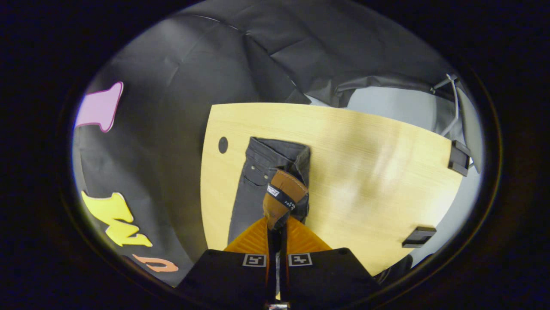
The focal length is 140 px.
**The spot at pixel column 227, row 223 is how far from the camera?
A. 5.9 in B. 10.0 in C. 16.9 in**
C.

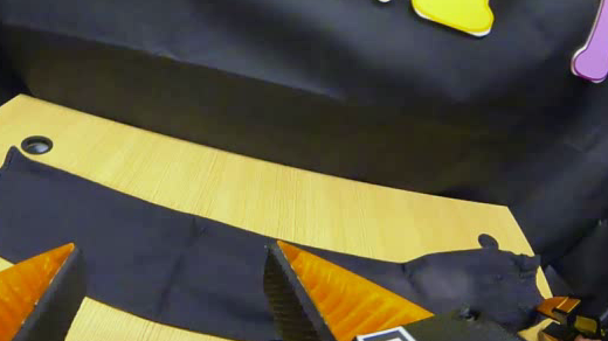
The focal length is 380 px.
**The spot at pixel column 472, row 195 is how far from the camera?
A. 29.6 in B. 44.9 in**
A.

